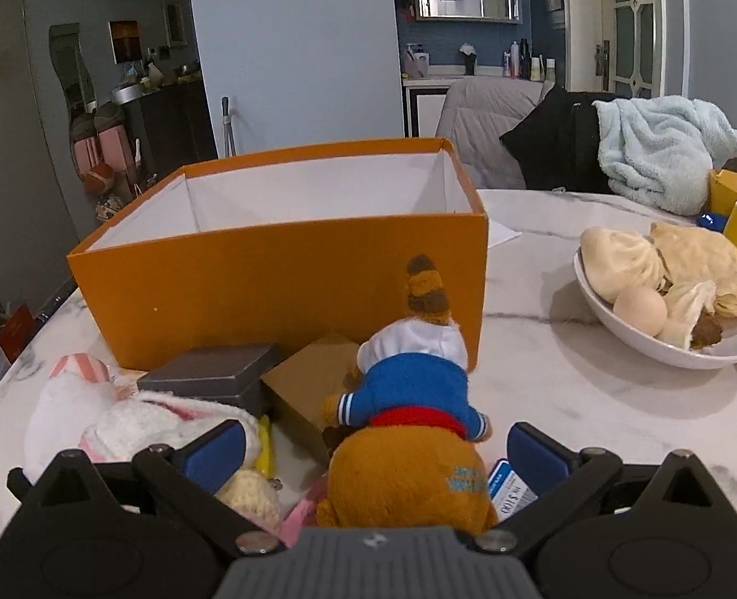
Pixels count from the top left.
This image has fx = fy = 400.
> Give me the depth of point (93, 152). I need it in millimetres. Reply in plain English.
Point (93, 152) has a depth from the camera of 2175 mm.
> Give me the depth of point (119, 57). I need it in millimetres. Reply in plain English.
Point (119, 57) has a depth from the camera of 2269 mm.
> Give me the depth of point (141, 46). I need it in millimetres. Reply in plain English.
Point (141, 46) has a depth from the camera of 2500 mm.
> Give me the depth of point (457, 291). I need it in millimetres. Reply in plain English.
Point (457, 291) has a depth from the camera of 237 mm.
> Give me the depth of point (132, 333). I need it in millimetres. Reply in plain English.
Point (132, 333) has a depth from the camera of 275 mm.
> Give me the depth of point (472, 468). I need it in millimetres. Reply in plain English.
Point (472, 468) has a depth from the camera of 139 mm.
